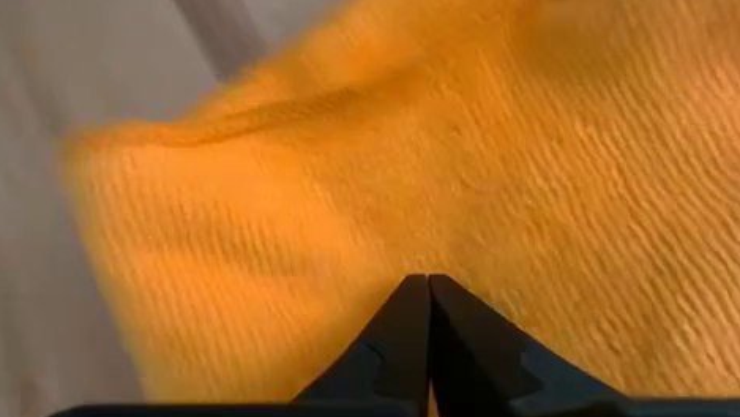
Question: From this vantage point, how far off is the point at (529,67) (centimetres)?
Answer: Roughly 12.5 centimetres from the viewpoint.

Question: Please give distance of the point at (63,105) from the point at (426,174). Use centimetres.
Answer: 12.2 centimetres

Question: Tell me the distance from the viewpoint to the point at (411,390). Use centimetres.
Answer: About 6.0 centimetres.

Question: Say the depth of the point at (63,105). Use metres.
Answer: The camera is 0.166 metres from the point at (63,105).

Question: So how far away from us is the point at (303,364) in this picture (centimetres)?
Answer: The point at (303,364) sits about 12.0 centimetres away.

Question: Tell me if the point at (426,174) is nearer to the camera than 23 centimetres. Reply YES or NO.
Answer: YES

